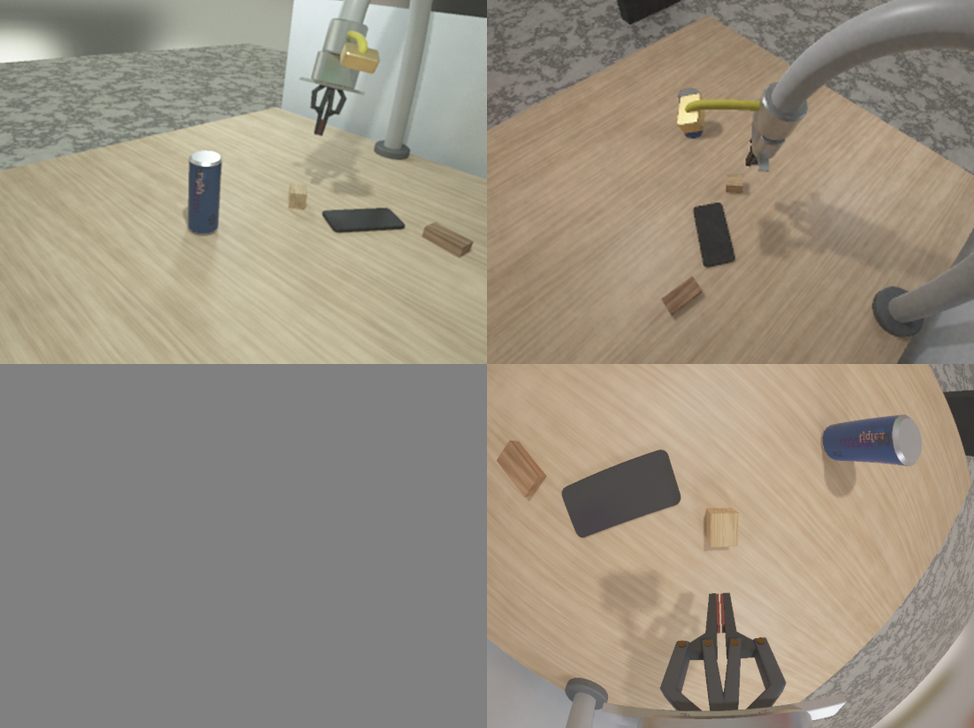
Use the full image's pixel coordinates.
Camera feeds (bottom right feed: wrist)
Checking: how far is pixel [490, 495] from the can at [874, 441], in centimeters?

roughly 49 cm

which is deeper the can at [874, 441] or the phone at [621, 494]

Looks like the phone.

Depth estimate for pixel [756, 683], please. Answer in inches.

17 in from the camera.

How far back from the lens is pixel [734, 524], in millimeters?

The camera is 265 mm from pixel [734, 524].

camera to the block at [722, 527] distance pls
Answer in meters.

Around 0.26 m.

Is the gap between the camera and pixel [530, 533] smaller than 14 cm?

No

